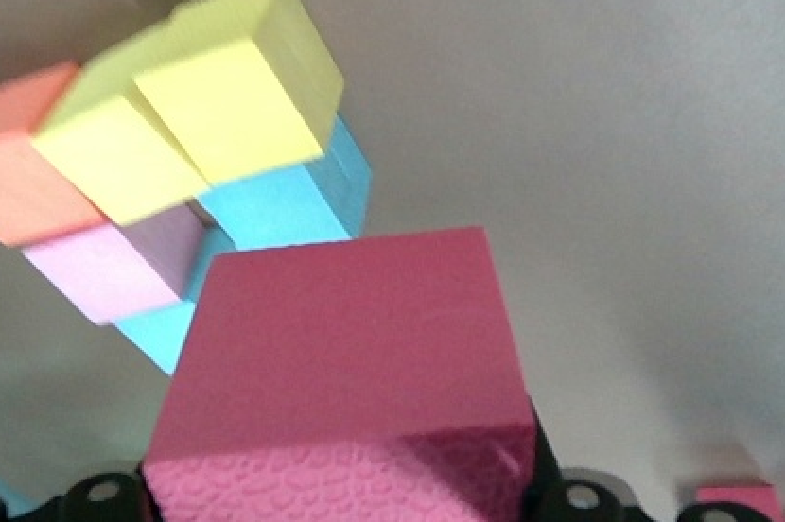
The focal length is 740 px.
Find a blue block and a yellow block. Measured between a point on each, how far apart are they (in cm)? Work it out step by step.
Blue block: pixel (303, 203), depth ~ 34.6 cm
Yellow block: pixel (244, 89), depth ~ 30.3 cm
Gap in the image plane ~ 5.2 cm
Depth gap = 34.6 - 30.3 = 4.3 cm
Distance = sqrt(gap in the image plane**2 + depth gap**2) = sqrt(5.2**2 + 4.3**2) = 6.7 cm
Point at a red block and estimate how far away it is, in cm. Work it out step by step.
Location: (337, 464)
Edge pixels: (157, 421), (532, 421)
Span in the image = 532 - 157 = 375 px
Physical span ~ 6.1 cm
Depth = focal length * physical span / span in the image = 740 * 6.1 / 375 = 12.0 cm
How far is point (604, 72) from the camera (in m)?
0.35
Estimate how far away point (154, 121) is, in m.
0.32
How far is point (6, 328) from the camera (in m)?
0.53
